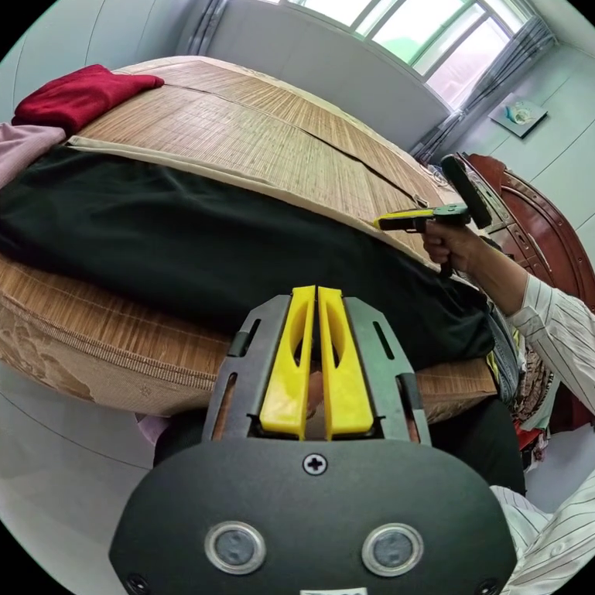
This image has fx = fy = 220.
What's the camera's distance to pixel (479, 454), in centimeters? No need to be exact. About 31 cm.
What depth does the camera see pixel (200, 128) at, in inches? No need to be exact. About 16 in.
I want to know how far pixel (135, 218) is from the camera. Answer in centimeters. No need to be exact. About 22 cm.
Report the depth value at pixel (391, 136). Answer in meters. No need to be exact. About 1.97 m.
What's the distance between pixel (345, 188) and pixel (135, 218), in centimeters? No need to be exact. About 51 cm.
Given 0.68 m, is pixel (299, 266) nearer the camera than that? Yes.
